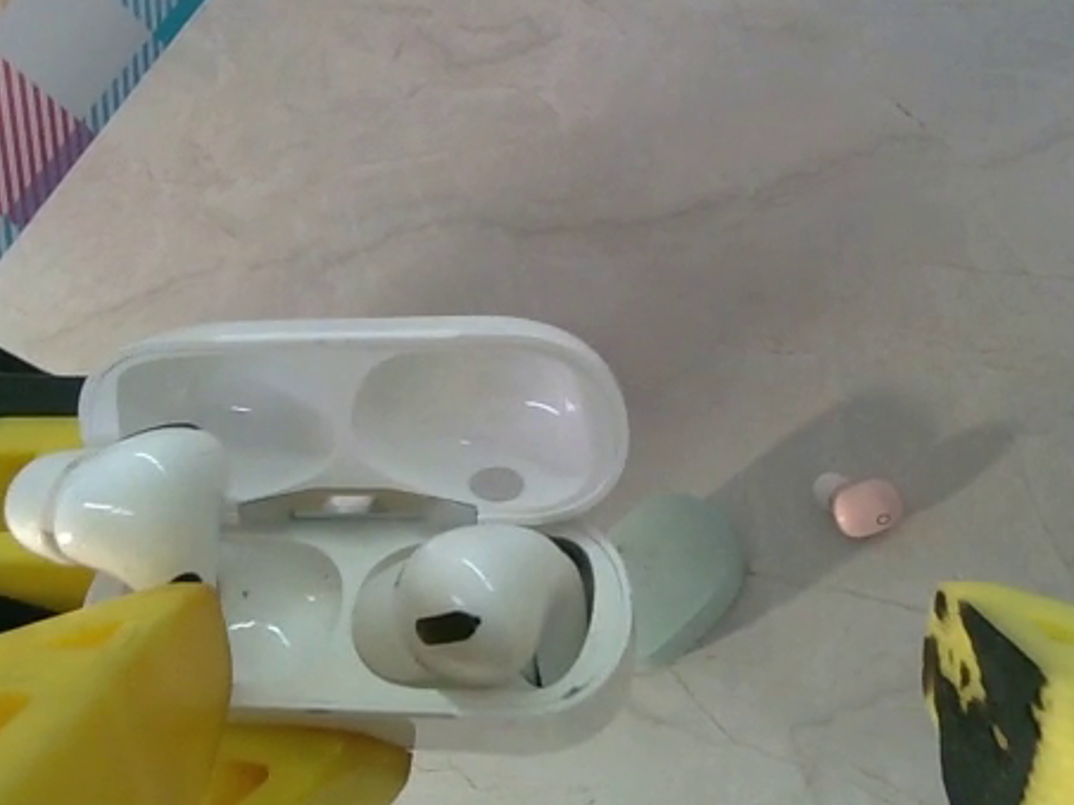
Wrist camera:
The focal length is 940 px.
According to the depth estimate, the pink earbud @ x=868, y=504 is 28.8 cm from the camera.
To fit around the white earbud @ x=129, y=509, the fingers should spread 1.3 cm.
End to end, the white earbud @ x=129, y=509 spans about 2.3 cm.
